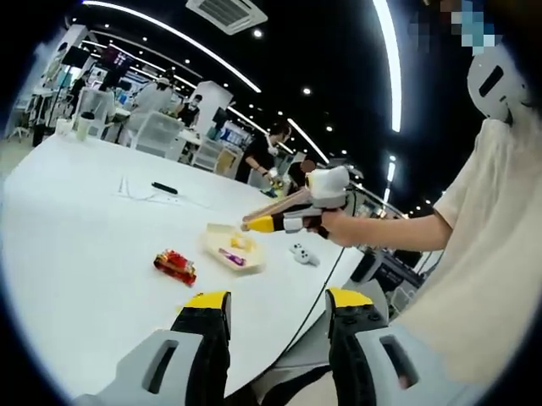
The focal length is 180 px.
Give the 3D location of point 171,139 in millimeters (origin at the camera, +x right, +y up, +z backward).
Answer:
(-1116, 724, -1605)

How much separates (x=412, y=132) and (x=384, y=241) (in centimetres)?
342.8

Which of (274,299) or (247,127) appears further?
(247,127)

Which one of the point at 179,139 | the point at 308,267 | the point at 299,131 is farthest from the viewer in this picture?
the point at 299,131

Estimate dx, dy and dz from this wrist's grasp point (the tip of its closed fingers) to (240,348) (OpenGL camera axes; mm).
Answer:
(-59, -197, -115)

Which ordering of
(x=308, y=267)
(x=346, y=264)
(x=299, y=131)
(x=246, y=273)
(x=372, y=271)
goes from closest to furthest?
(x=246, y=273) < (x=308, y=267) < (x=346, y=264) < (x=372, y=271) < (x=299, y=131)

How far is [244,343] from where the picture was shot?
252 mm

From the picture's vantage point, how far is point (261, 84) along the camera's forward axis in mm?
3868

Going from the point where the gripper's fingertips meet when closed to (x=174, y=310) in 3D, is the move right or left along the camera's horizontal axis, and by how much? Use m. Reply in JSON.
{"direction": "left", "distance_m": 0.172}

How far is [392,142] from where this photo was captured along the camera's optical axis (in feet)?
10.454

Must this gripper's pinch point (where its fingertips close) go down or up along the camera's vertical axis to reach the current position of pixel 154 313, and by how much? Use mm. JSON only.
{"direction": "down", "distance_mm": 124}

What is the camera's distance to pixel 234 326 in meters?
0.280

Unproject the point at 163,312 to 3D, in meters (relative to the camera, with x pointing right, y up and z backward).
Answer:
(-0.187, -0.177, -0.220)

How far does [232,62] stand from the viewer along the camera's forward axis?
313.2 cm

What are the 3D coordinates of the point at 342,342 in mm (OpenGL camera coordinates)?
(28, -56, -54)

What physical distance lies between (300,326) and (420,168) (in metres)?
4.575

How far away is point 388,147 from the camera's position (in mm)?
3486

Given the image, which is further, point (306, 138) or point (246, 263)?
point (306, 138)

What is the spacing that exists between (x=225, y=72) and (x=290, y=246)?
5420 millimetres

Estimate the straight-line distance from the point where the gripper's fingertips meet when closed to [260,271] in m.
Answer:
0.413

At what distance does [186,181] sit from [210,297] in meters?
0.888

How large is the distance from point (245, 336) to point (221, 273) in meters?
0.175

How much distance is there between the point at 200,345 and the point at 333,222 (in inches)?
11.83

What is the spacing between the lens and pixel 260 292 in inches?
16.58

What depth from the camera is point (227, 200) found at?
0.934 metres

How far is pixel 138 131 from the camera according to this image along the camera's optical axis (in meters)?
1.269

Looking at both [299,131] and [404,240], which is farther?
[299,131]
